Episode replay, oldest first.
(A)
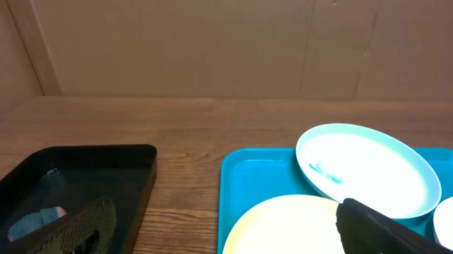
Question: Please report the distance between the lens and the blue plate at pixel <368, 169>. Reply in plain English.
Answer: Estimated at 13.9 in.

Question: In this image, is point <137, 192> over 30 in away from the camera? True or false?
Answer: false

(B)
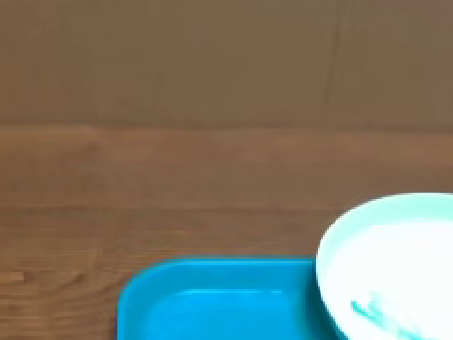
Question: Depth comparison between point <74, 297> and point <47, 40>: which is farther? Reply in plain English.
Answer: Point <47, 40> is deeper.

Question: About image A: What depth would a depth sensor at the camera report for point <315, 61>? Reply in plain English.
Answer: I'd estimate 22.6 in.

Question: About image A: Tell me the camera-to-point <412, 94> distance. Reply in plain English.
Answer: About 23.7 in.

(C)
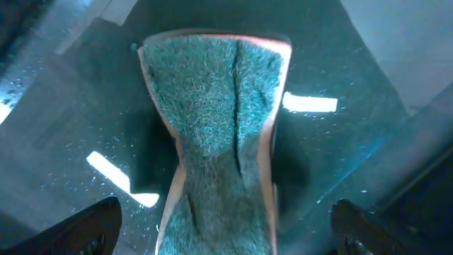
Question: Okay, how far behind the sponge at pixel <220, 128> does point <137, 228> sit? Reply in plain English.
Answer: 1.3 in farther.

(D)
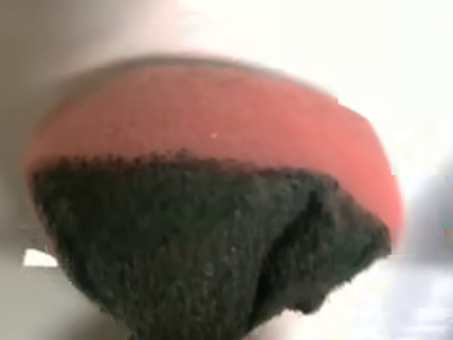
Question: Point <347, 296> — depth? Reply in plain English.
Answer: Roughly 4.7 in.

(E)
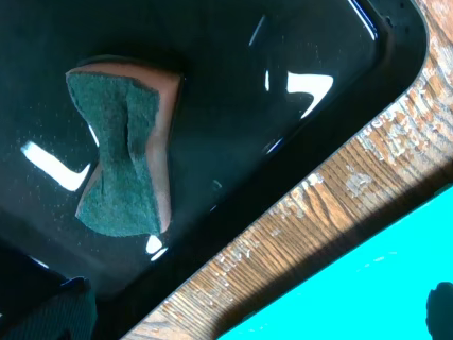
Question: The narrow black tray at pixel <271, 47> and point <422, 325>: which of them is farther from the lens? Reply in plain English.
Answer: My answer is point <422, 325>.

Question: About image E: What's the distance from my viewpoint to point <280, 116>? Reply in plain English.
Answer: Around 7.9 in.

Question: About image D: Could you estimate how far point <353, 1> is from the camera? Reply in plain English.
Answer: Somewhere near 3.6 in.

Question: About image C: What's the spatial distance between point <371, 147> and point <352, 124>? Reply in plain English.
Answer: Around 0.6 in.

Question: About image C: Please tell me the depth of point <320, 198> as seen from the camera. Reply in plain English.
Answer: I'd estimate 4.6 in.

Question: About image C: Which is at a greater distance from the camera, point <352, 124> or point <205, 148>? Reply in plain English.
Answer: Point <352, 124> sits farther back.

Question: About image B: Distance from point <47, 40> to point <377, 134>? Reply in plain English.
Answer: Straight line: 13.2 in.

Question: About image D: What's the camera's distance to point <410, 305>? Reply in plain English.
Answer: The camera is 5.0 in from point <410, 305>.

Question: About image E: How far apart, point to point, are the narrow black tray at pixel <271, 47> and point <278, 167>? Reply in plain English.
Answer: Best guess: 2.6 in.

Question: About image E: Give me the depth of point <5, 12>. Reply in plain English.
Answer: 7.2 in or so.

